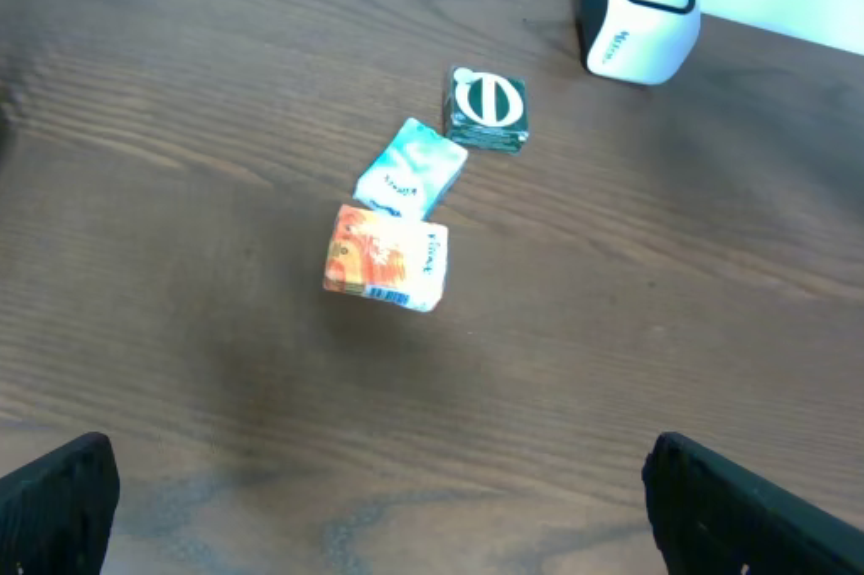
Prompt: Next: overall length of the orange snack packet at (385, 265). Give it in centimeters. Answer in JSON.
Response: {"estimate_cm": 7.6}

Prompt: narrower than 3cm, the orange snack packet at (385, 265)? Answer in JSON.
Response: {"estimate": false}

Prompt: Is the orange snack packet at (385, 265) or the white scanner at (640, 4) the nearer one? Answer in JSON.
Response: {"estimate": "orange snack packet"}

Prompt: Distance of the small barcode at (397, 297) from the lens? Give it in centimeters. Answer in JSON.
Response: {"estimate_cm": 34.6}

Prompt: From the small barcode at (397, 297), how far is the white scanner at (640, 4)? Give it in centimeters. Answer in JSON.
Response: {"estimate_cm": 34.5}

